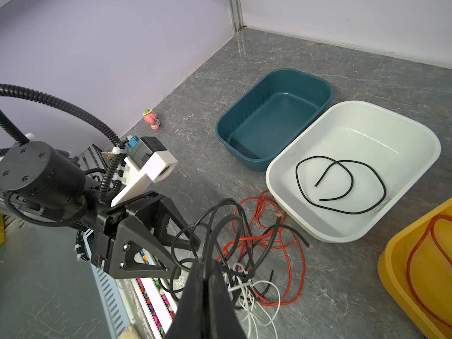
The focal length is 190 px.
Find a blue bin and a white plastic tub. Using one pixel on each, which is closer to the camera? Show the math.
Blue bin: pixel (288, 99), depth ≈ 49.3 cm
White plastic tub: pixel (362, 132), depth ≈ 38.1 cm
Depths: 38.1 < 49.3
Closer: white plastic tub
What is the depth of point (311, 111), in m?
0.453
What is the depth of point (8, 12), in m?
0.417
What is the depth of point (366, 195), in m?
0.331
